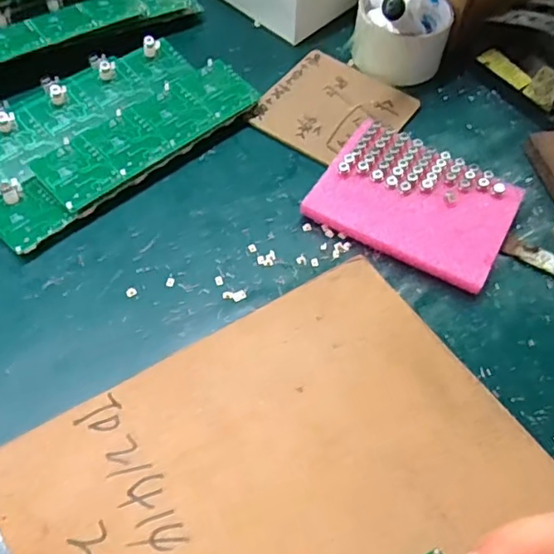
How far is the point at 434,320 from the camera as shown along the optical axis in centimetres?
39.4

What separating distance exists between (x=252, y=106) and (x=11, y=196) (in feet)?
0.656

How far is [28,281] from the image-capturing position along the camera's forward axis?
39.5cm

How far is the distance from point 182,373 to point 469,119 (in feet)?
1.139

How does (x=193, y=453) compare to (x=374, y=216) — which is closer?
(x=193, y=453)

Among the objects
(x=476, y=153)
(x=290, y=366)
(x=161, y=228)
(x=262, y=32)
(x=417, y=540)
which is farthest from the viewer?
(x=262, y=32)

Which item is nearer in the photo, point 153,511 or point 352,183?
point 153,511

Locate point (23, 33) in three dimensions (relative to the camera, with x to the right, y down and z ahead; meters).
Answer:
(-0.209, -0.201, 0.499)

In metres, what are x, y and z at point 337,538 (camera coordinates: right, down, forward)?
(0.030, 0.132, 0.290)

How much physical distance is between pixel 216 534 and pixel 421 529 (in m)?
0.105

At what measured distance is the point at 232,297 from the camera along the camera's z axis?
39.4 cm

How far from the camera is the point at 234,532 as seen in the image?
29.1 centimetres

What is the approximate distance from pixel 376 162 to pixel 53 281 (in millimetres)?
247

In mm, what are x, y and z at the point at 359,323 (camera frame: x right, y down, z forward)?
(52, 29, 363)

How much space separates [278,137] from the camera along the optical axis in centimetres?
48.3

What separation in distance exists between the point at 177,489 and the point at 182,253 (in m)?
0.168

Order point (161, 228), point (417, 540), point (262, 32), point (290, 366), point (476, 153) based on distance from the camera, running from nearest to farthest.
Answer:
1. point (417, 540)
2. point (290, 366)
3. point (161, 228)
4. point (476, 153)
5. point (262, 32)

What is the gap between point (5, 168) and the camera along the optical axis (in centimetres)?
43.6

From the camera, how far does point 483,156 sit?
19.43 inches

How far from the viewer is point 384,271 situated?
0.415m

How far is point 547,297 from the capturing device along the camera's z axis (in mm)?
406

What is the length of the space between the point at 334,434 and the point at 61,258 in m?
0.222

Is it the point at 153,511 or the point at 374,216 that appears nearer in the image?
the point at 153,511
